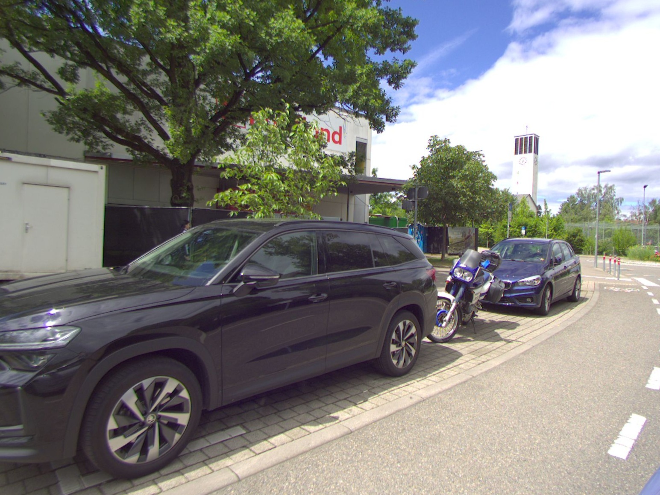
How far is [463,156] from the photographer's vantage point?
22811 millimetres

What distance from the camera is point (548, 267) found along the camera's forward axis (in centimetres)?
873

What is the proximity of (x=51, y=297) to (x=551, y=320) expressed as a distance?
7.97 meters

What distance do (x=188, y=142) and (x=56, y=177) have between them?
3.18 meters

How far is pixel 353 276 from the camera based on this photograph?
160 inches

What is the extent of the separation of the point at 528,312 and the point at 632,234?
51.4 metres

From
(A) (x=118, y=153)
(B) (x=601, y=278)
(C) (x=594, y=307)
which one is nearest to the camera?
(C) (x=594, y=307)

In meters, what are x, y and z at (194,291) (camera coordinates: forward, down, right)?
(3.00, 0.30, -0.94)

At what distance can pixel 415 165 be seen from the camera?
76.2 feet

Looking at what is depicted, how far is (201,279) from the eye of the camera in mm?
3155

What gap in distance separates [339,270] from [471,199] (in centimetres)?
1910

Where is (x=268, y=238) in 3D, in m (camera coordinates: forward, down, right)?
(3.54, -0.07, -0.51)

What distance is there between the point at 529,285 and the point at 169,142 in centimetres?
872

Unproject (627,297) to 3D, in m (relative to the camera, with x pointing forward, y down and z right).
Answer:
(11.33, 1.30, 8.12)

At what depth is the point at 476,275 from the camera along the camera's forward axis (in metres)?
6.10

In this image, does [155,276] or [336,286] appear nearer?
[155,276]

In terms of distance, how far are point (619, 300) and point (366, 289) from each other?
31.8 ft

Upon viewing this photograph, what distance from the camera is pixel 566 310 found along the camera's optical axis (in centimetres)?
900

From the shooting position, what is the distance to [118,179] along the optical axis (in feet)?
73.5

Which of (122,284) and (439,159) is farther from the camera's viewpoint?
(439,159)

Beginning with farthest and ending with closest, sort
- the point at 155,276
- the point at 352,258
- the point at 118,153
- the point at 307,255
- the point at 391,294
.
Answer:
the point at 118,153, the point at 307,255, the point at 352,258, the point at 391,294, the point at 155,276

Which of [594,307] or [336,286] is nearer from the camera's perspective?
[336,286]

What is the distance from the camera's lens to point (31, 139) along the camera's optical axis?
20137 millimetres
